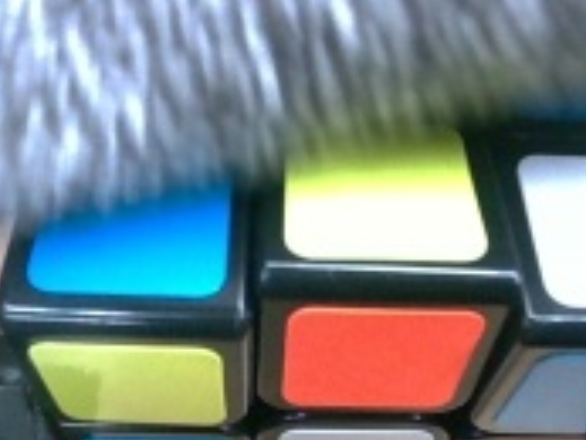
How far does the colour-tiled puzzle cube near (377, 346) lie from the point of view of this shot? (Unit: cm) Roughly is fine. Write numbers in words.
six centimetres
Quick sanity check: the spot at (228, 157) more than 10 centimetres out from the camera?
no
how about the spot at (127, 279), is it farther than 10 centimetres from the camera
no
